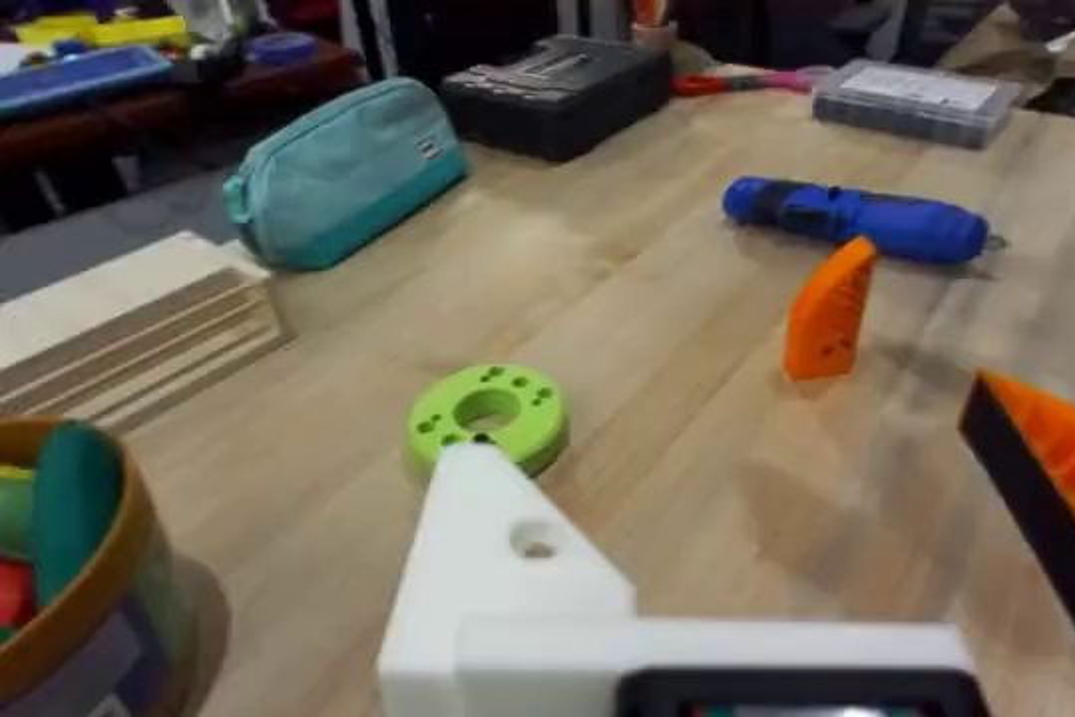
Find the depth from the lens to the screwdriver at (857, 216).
55.8 centimetres
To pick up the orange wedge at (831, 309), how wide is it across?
4.1 centimetres
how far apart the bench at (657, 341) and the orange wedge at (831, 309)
12.0 centimetres
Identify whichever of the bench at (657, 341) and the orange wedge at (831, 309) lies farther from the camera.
the bench
